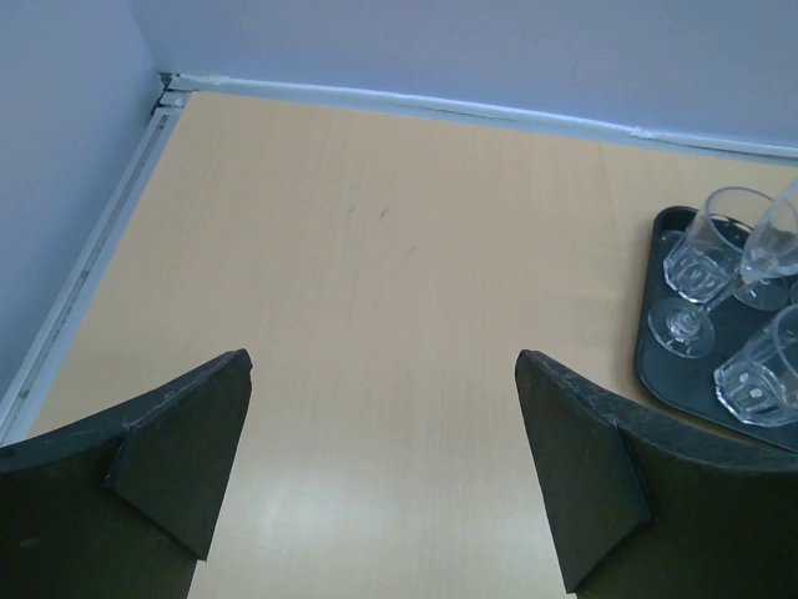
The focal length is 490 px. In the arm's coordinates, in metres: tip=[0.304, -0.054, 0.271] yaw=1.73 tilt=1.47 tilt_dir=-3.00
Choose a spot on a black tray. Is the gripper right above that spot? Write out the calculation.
Black tray: at (680, 381)
Going straight down, the gripper lands at: (368, 516)
Error right in the picture ≈ 0.280 m
Error up in the picture ≈ 0.114 m
Picture right, in the arm's axes = (cos(yaw), sin(yaw)) = (cos(1.73), sin(1.73)) = (-0.159, 0.987)
Picture up, in the arm's axes = (-sin(yaw), cos(yaw)) = (-0.987, -0.159)
Move = error right × picture right + error up × picture up = 0.280 × (-0.159, 0.987) + 0.114 × (-0.987, -0.159) = (-0.157, 0.258) m
Goal = tip + move = (0.304, -0.054) + (-0.157, 0.258) = (0.147, 0.204) m
Distance to move = √((-0.157)² + 0.258²) = 0.302 m
Lined up (within 0.02 m)? 0.302 ≥ 0.02, so no
